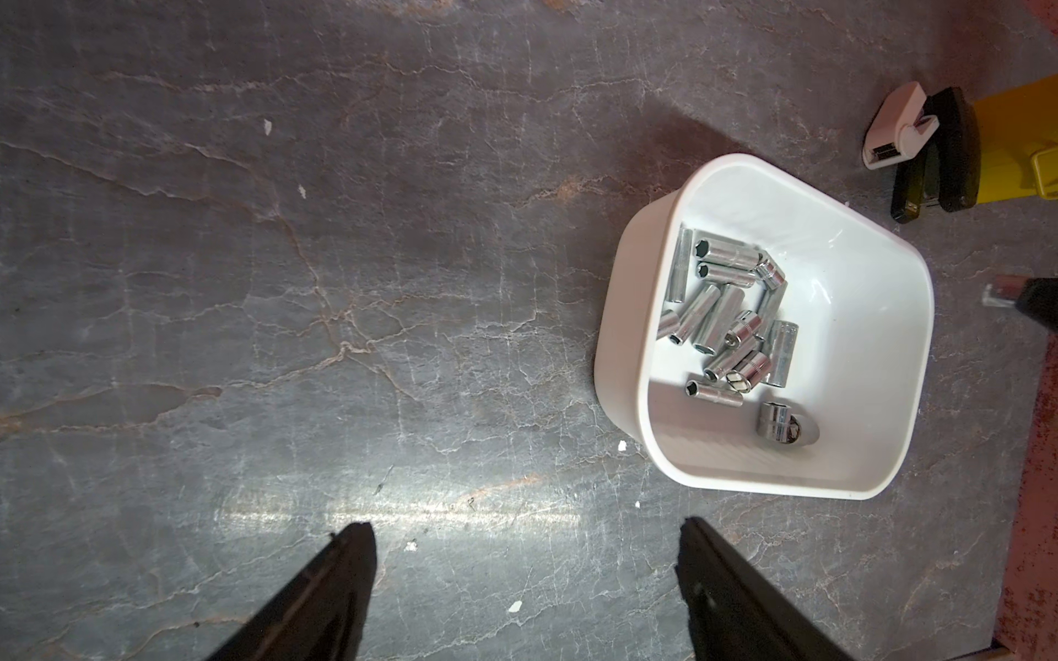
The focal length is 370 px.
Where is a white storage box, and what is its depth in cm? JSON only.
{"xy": [857, 299], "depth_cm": 29.7}
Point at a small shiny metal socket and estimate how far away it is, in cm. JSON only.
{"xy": [700, 391], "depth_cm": 26.3}
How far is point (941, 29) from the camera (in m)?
0.35
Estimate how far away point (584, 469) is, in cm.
24.3
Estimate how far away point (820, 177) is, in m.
0.31
